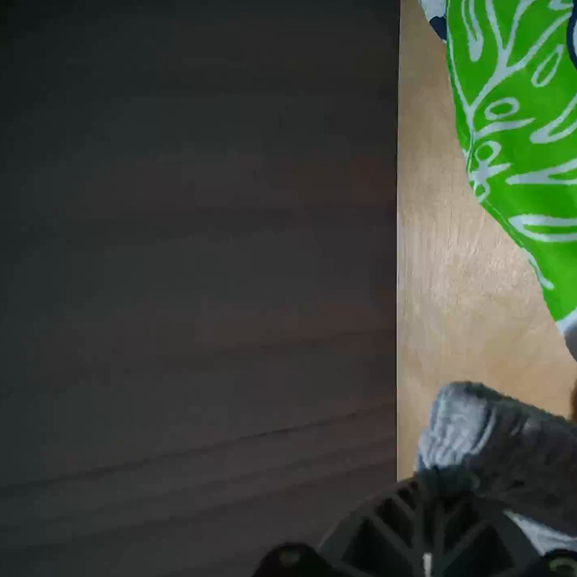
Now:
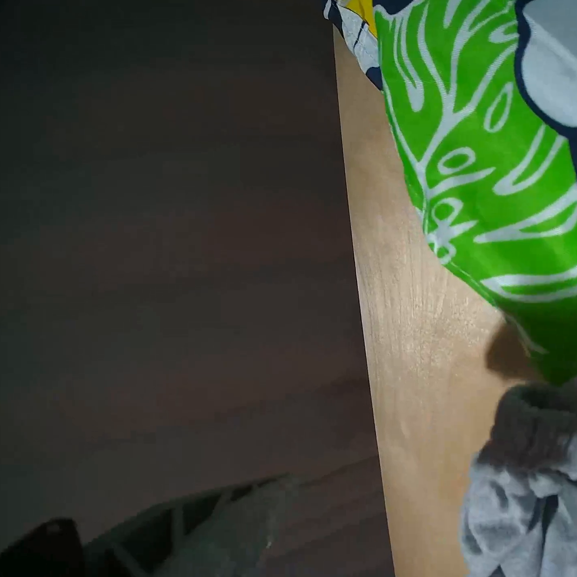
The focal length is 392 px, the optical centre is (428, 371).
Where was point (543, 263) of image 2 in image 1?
[564, 207]
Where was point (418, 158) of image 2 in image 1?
[469, 103]
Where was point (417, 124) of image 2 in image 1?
[472, 72]
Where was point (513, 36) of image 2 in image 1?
[569, 5]
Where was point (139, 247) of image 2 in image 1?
[186, 172]
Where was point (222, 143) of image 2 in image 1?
[278, 77]
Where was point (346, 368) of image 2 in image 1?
[372, 316]
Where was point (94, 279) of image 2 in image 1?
[139, 198]
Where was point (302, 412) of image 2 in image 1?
[325, 353]
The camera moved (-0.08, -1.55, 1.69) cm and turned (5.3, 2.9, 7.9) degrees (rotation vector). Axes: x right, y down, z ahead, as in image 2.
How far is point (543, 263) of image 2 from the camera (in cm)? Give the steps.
In image 1: (564, 207)
Lens distortion: too large to triangulate
Depth by eye ≈ 10.3 cm
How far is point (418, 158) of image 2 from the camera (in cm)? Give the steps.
In image 1: (469, 103)
Lens distortion: too large to triangulate
Depth by eye ≈ 12.4 cm
